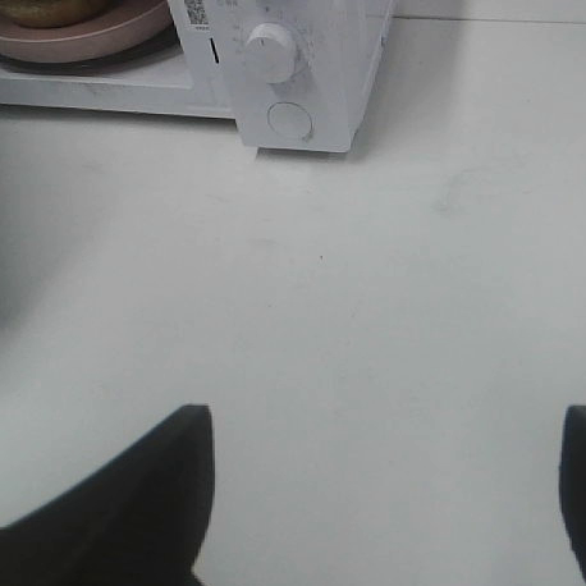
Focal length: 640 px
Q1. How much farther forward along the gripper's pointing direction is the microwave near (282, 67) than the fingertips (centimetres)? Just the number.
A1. 37.5

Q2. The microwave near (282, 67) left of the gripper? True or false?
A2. True.

